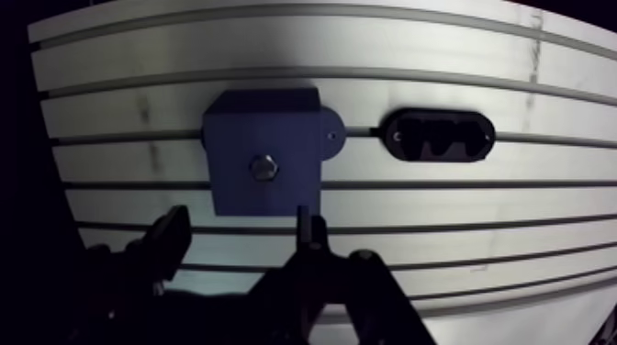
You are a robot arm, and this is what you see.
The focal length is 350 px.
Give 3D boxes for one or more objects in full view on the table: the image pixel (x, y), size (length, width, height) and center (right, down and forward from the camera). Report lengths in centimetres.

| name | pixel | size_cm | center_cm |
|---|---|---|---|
| black oval plastic holder | [413, 134] | [10.3, 4.0, 3.9] | [10.9, -3.2, 26.9] |

